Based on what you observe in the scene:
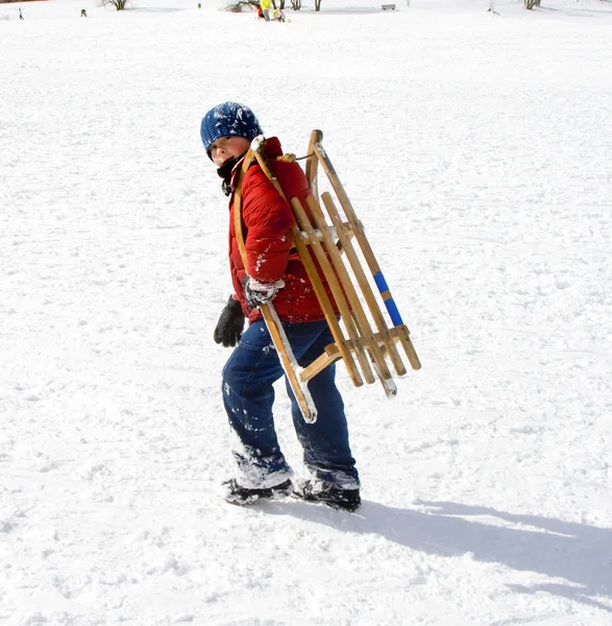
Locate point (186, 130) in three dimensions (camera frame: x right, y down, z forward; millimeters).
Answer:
(-1878, -2850, 11258)

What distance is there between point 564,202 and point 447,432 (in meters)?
4.81

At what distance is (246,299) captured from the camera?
106 inches

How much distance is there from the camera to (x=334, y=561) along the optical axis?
2.76 meters

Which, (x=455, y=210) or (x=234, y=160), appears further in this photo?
(x=455, y=210)

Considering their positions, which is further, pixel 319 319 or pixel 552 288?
pixel 552 288

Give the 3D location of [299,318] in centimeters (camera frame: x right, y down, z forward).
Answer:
(-2, 2, 282)

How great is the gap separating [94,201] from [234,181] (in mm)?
5307

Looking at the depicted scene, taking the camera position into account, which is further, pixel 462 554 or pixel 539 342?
pixel 539 342

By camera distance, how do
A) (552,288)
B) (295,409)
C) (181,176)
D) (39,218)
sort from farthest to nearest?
(181,176), (39,218), (552,288), (295,409)

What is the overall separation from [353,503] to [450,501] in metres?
0.45

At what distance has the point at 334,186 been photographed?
2.76m

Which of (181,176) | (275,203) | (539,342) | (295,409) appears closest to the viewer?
(275,203)

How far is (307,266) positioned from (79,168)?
7.08m

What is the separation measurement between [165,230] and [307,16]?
2942 centimetres

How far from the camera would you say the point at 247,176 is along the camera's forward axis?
2.63 m

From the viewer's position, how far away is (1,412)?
3.71 m

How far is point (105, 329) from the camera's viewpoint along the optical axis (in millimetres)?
4801

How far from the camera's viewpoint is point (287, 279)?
109 inches

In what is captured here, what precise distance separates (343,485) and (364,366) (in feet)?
2.16

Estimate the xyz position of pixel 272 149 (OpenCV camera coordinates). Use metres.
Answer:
(-0.13, -0.62, 2.73)

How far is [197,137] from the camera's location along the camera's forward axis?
10867 mm

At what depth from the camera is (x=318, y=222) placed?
2660mm
